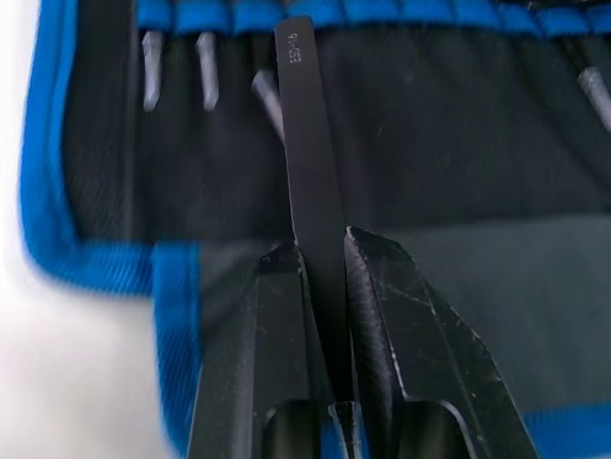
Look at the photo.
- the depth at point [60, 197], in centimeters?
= 11.1
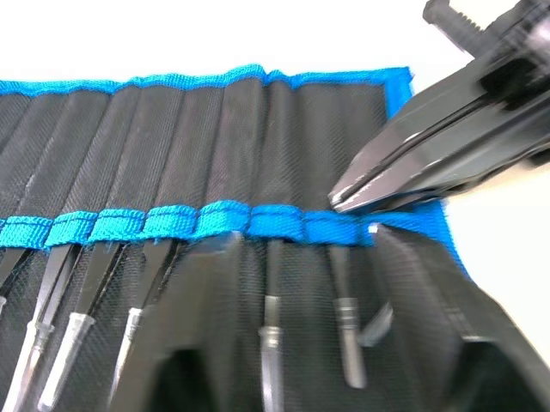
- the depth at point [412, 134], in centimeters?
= 10.4
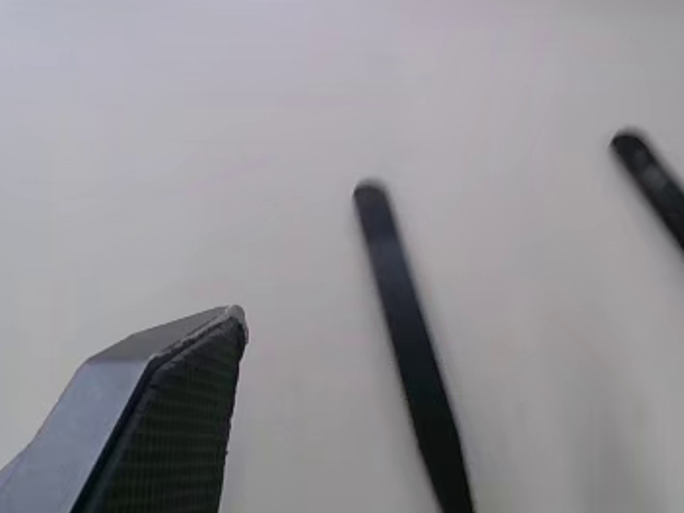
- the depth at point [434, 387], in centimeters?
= 16.0
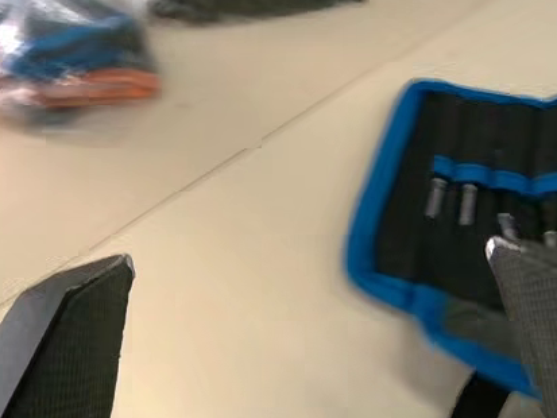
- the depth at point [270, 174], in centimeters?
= 25.4
